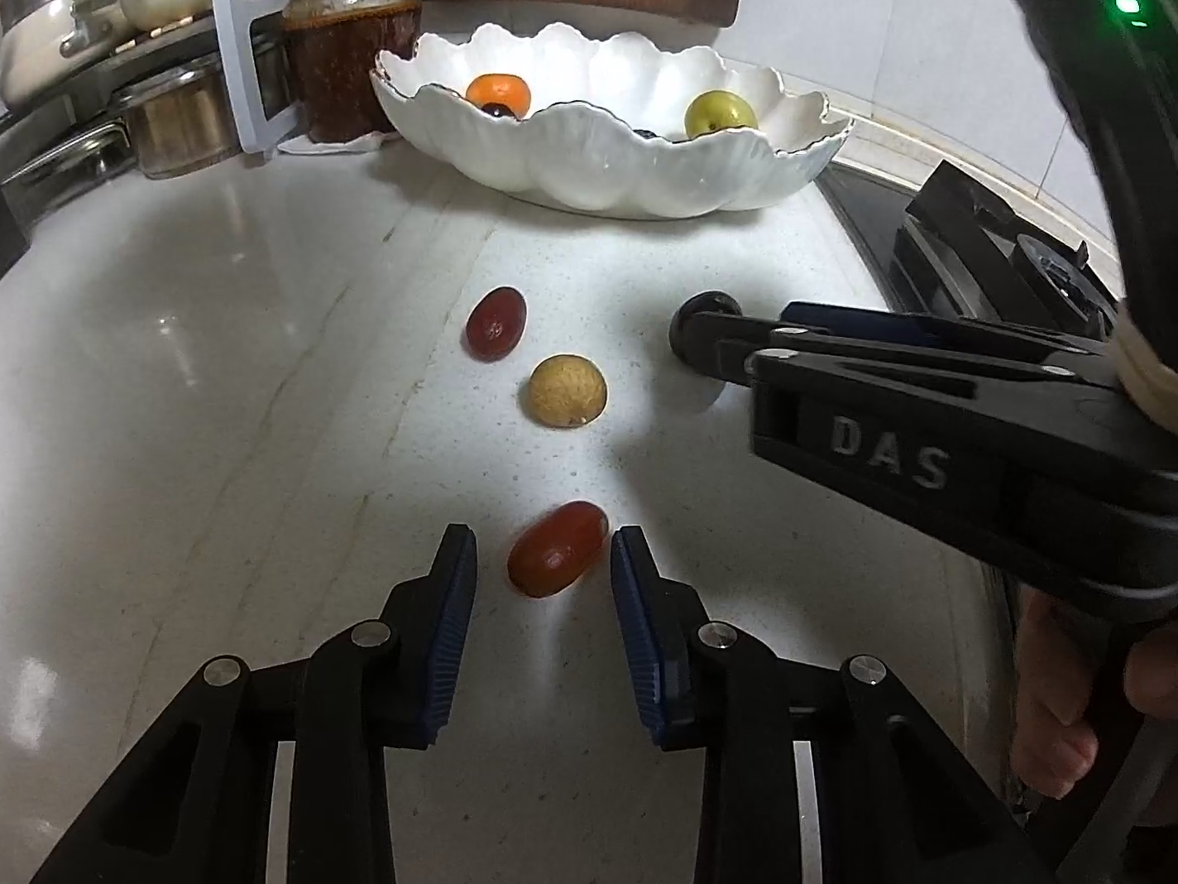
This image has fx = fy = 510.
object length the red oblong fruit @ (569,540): 1.1 inches
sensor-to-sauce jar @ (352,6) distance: 9.3 inches
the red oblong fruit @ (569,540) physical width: 0.7 inches
